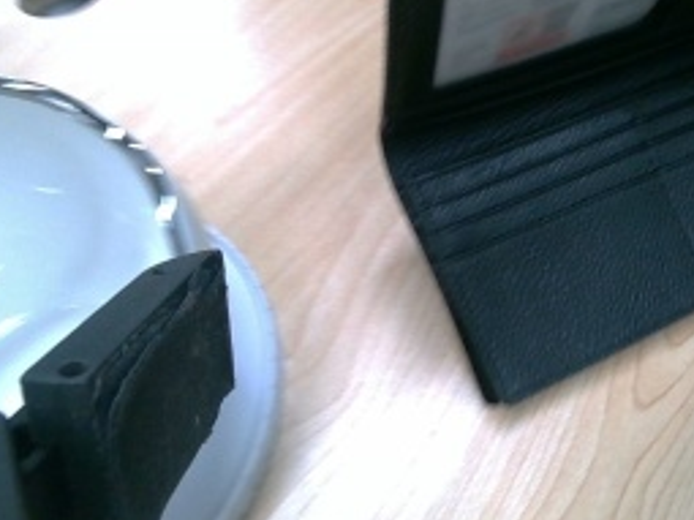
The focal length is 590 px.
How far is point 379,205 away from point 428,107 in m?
0.072

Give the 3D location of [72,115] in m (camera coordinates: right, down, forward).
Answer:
(-0.073, -0.039, 0.165)

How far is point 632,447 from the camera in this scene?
0.193 meters

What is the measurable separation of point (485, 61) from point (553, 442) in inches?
5.05

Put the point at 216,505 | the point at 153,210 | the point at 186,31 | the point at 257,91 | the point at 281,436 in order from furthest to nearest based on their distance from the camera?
the point at 186,31 > the point at 257,91 > the point at 281,436 > the point at 216,505 > the point at 153,210

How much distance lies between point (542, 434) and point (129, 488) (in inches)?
6.31

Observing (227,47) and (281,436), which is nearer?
(281,436)

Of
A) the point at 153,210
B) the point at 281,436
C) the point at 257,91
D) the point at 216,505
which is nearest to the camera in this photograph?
the point at 153,210

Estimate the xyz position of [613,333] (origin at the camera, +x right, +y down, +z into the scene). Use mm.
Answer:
(94, 26, 201)

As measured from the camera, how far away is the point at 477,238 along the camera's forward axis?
0.670 ft

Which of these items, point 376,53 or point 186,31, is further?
point 186,31

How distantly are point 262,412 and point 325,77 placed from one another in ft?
0.578

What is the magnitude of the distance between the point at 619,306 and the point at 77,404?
0.612ft

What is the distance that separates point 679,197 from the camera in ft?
0.688

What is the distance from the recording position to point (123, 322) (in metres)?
0.078

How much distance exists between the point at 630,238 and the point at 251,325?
0.142m

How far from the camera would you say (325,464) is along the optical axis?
0.204 metres

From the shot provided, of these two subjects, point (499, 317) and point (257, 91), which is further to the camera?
point (257, 91)

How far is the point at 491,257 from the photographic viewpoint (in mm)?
205

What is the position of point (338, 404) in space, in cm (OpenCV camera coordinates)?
(-0.2, 5.1, 21.4)

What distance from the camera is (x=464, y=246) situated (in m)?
0.204

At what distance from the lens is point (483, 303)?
0.204 metres

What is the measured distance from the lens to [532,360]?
0.198 meters
